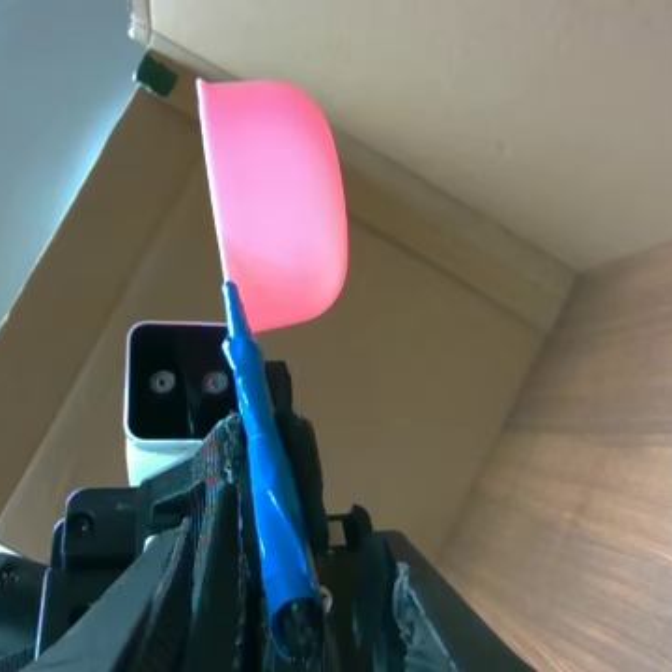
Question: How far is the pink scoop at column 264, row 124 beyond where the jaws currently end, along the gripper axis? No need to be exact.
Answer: about 0.10 m

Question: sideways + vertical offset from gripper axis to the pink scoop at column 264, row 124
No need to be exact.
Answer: left 0.01 m / up 0.06 m

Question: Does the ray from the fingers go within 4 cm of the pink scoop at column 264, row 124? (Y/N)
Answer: N

